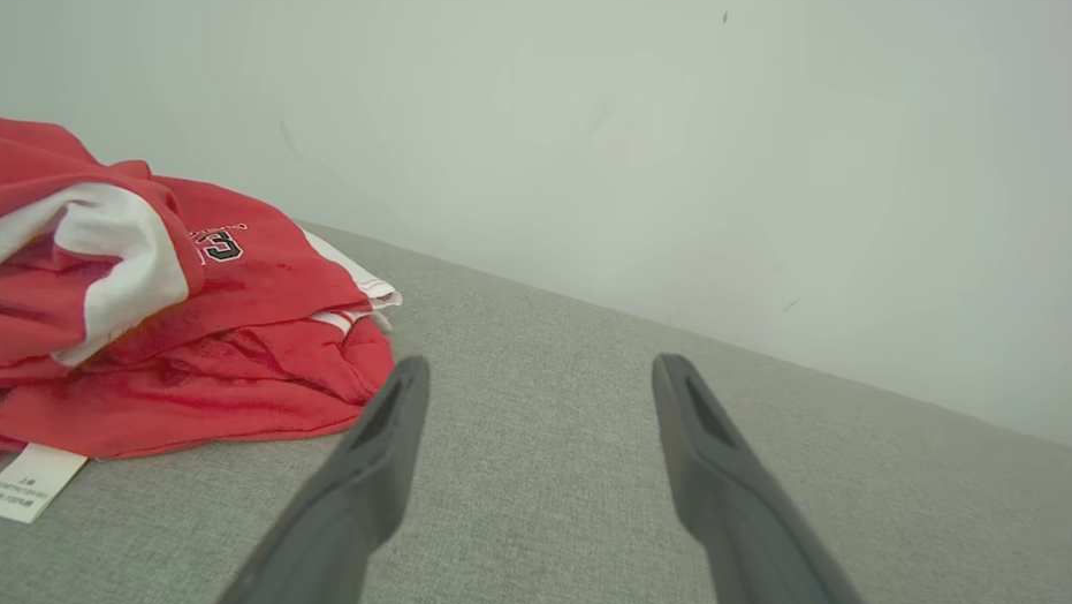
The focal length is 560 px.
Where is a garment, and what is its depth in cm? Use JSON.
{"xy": [90, 308], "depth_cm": 20.2}
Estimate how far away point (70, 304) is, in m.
0.205
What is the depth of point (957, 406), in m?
0.658
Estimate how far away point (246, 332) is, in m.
0.280
